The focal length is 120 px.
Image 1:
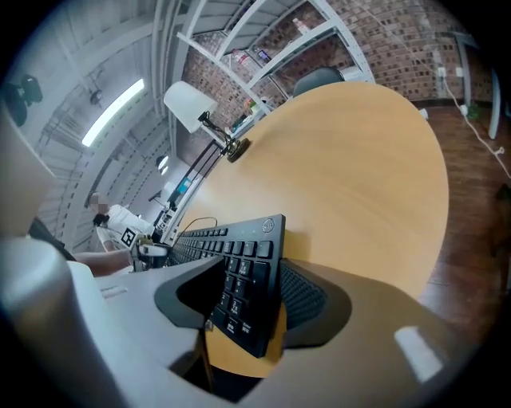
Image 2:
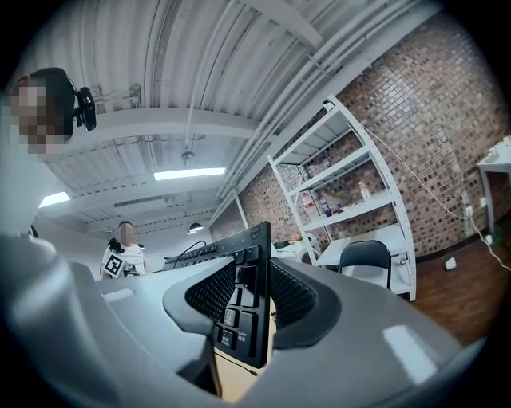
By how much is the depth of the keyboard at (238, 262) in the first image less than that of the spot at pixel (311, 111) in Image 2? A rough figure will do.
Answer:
136 cm
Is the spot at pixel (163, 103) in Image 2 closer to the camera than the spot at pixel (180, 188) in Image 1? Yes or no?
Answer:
yes
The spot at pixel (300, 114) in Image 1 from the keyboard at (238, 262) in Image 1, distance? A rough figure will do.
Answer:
~38 cm
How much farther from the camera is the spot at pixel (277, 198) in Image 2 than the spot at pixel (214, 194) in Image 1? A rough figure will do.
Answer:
198 cm
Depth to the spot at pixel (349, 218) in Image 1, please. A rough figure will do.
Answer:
~8 cm
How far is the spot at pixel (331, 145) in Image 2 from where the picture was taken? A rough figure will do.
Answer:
~139 cm
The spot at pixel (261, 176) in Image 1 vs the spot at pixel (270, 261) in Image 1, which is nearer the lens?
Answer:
the spot at pixel (270, 261) in Image 1
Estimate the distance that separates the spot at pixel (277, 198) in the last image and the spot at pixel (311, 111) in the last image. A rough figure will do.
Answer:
~164 cm
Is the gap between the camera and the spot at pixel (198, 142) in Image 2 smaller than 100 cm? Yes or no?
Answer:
no
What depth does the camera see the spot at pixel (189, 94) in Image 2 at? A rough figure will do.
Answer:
~115 cm
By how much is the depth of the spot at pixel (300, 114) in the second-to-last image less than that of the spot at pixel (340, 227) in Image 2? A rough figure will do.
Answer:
118 cm
